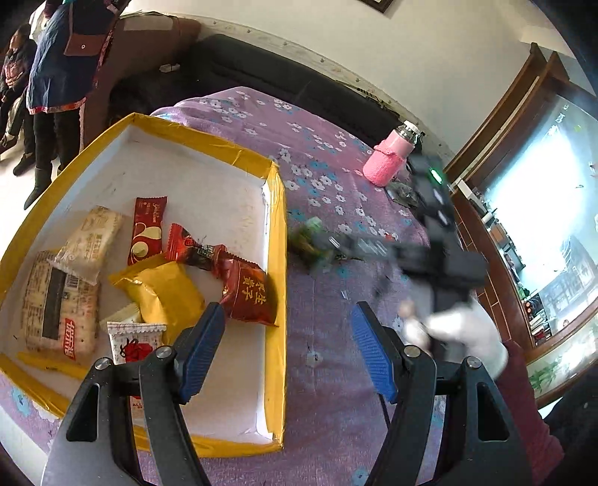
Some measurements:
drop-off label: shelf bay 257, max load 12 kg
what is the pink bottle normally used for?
holding drinks

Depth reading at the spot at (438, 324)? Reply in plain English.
The depth is 14.3 centimeters.

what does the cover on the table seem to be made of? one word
fabric

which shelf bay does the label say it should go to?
it should go to shelf bay 257.

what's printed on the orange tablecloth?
it's purple, with a flower print

